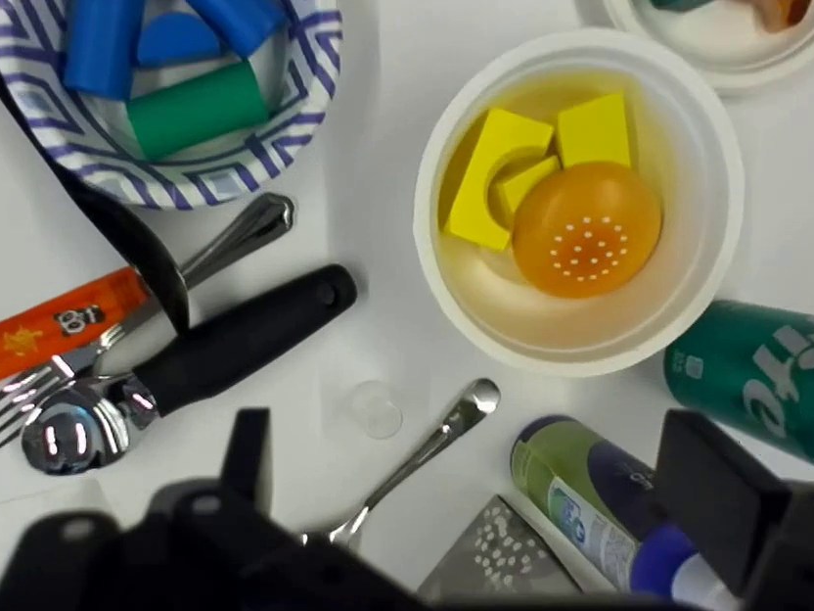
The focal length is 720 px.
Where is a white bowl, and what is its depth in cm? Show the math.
Location: (555, 336)
Endpoints: (424, 156), (735, 248)
Apparent span = √((735 − 424)² + (248 − 156)²) = 324 px
True span ≈ 15.4 cm
Depth = focal length × true span / apparent span = 720 × 15.4 / 324 = 34.2 cm
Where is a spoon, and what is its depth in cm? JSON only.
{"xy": [476, 399], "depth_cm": 39.4}
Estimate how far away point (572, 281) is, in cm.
35.8
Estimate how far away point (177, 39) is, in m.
0.324
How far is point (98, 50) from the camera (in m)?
0.316
